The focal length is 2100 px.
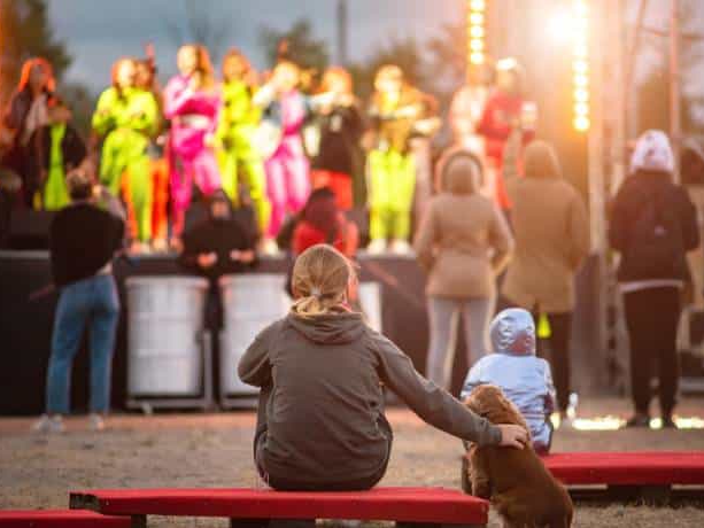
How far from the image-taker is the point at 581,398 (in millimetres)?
19760

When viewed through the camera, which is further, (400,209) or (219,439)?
(400,209)

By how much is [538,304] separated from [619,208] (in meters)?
1.06

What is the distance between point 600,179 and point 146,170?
4.31 m

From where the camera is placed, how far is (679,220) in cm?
1500

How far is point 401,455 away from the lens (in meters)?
12.8

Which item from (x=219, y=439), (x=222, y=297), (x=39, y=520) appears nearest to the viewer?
(x=39, y=520)

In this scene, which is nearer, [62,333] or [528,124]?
[62,333]

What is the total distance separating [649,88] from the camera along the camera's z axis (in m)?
54.9

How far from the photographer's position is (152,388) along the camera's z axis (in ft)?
59.2

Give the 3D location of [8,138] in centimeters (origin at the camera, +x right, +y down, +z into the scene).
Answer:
(-319, -117, 1949)

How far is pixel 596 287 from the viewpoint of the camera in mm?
19808

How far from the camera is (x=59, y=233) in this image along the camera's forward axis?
15404 mm

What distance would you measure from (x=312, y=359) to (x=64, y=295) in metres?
7.89

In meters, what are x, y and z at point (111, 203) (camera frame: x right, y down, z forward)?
(-1.87, -0.47, 16.35)

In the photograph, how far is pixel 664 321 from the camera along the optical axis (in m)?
15.0

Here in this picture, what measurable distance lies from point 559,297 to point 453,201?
3.57 feet

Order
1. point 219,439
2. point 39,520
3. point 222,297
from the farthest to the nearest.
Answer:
1. point 222,297
2. point 219,439
3. point 39,520

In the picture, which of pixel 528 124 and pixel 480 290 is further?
pixel 528 124

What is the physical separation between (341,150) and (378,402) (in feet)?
43.4

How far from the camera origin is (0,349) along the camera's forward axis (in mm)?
18080

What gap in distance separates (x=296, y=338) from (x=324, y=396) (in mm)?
256

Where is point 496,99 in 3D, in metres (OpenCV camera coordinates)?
(1.42, -1.61, 20.55)
